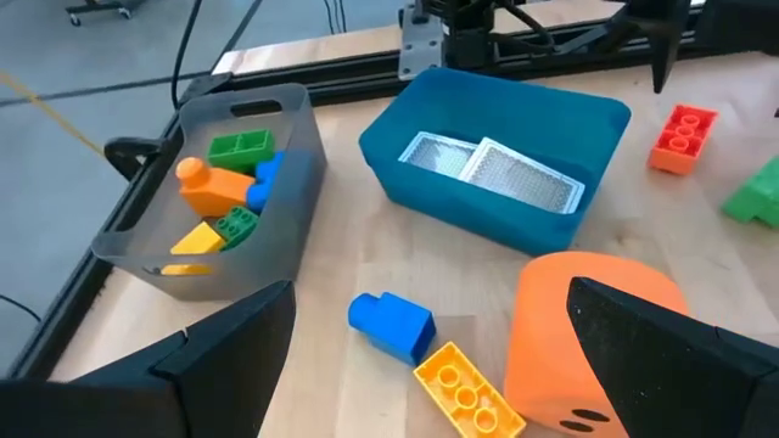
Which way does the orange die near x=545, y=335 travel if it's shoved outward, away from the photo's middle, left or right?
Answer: right
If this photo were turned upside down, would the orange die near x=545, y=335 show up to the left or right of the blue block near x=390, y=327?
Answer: left
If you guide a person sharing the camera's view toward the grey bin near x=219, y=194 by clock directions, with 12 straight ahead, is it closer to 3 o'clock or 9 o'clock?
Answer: 9 o'clock
